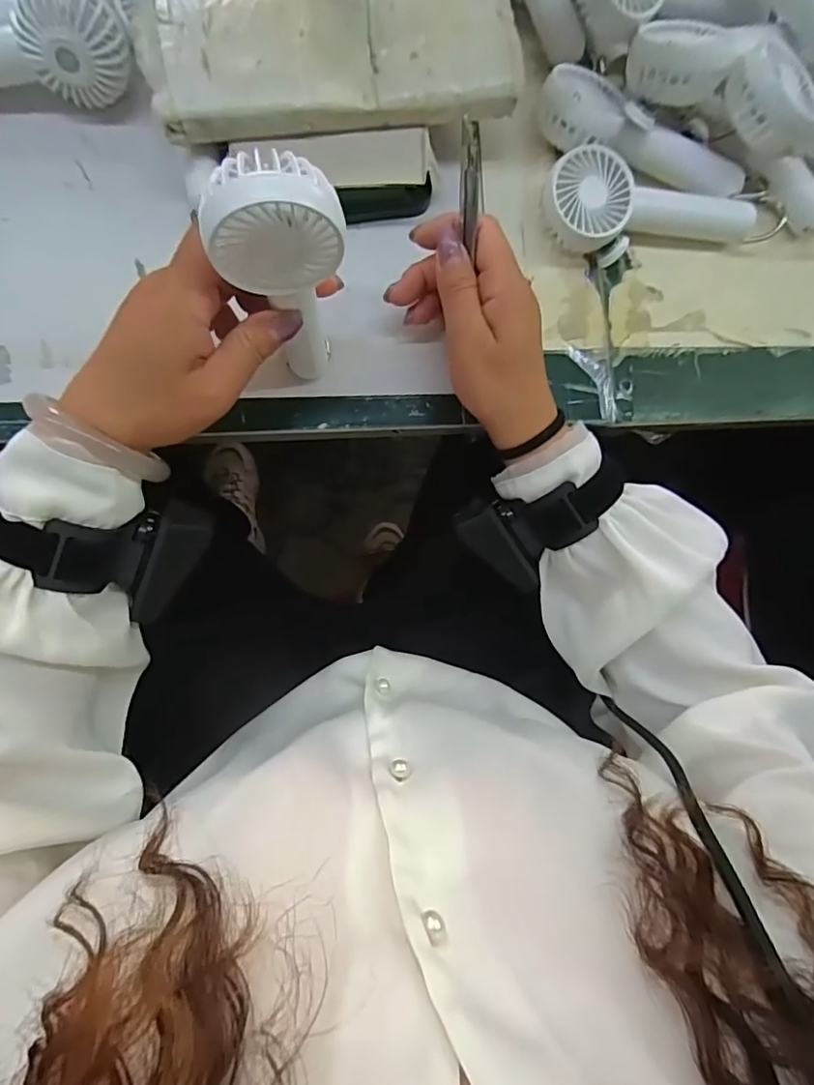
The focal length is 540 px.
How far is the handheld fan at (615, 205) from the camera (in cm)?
36.0
